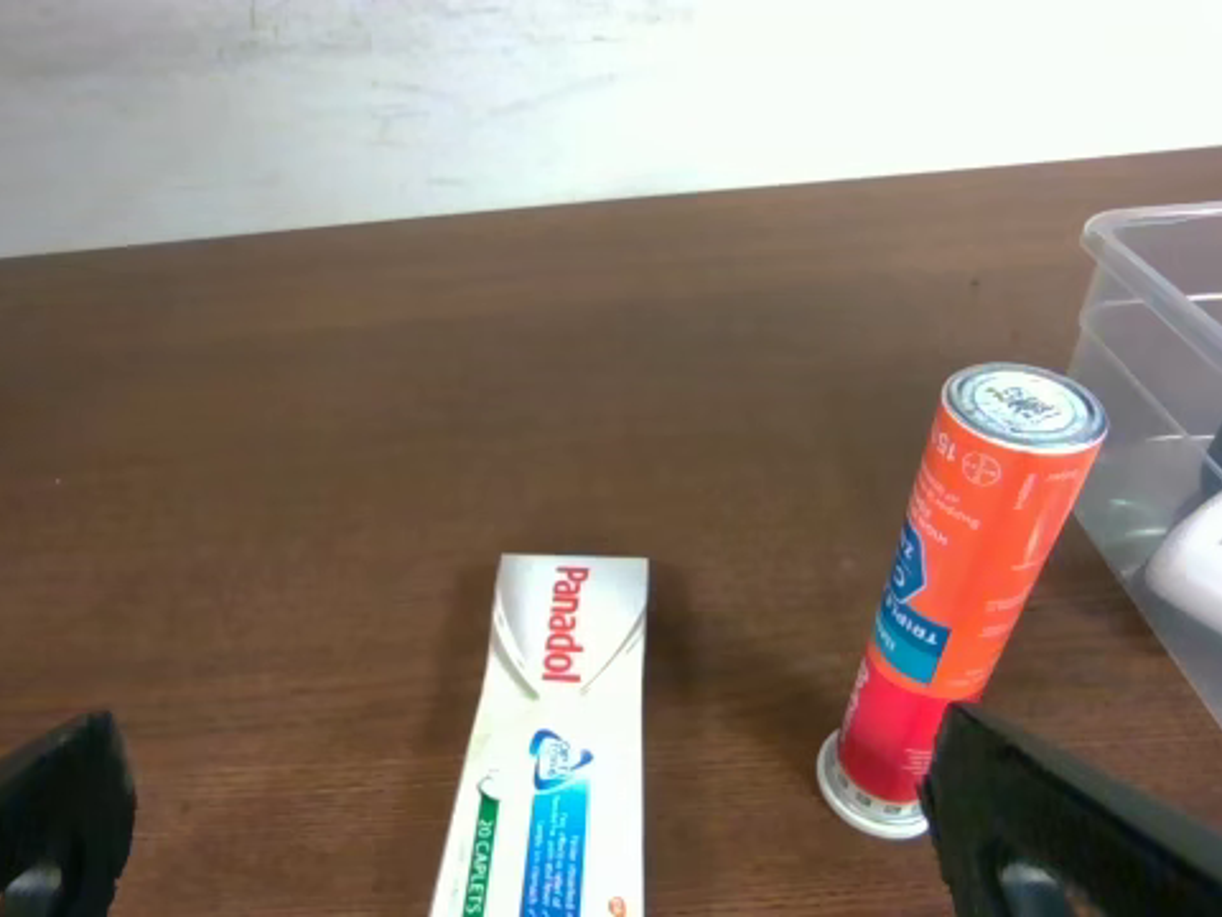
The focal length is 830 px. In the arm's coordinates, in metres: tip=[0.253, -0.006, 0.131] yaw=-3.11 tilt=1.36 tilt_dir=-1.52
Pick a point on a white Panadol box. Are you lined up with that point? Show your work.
White Panadol box: pixel (543, 844)
Spot straight below the gripper: below the picture
Error right in the picture ≈ -0.008 m
Error up in the picture ≈ 0.047 m
Picture right, in the arm's axes = (cos(yaw), sin(yaw)) = (cos(-3.11), sin(-3.11)) = (-1.000, -0.032)
Picture up, in the arm's axes = (-sin(yaw), cos(yaw)) = (0.032, -1.000)
Move = error right × picture right + error up × picture up = -0.008 × (-1.000, -0.032) + 0.047 × (0.032, -1.000) = (0.010, -0.047) m
Goal = tip + move = (0.253, -0.006) + (0.010, -0.047) = (0.263, -0.053) m
Distance to move = √(0.010² + (-0.047)²) = 0.048 m
Lined up (within 0.02 m)? 0.048 ≥ 0.02, so no
